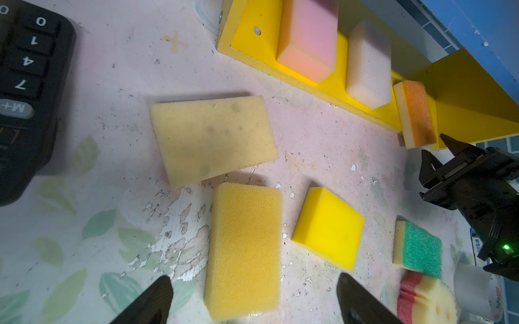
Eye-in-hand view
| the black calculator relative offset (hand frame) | 15.3 cm to the left, 11.6 cm up, 10.3 cm forward. |
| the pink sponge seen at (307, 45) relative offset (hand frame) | 6.6 cm to the right, 12.0 cm up, 19.0 cm forward. |
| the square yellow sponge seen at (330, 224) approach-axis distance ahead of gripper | 11.3 cm. |
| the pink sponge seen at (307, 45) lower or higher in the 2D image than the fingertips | Higher. |
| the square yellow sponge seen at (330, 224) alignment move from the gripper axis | 9.8 cm to the right, 6.2 cm down. |
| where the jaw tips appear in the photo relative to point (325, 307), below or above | Above. |
